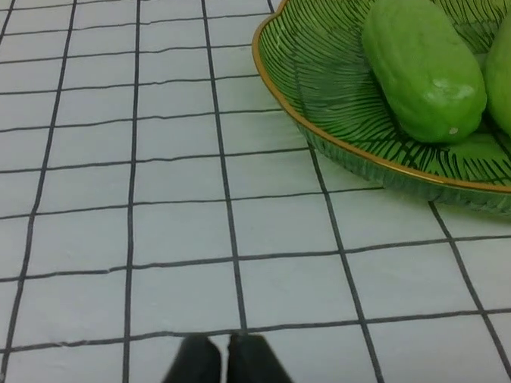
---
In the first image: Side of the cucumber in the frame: right.
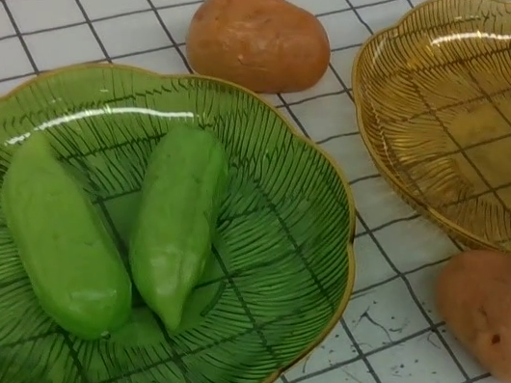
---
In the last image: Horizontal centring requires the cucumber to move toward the right.
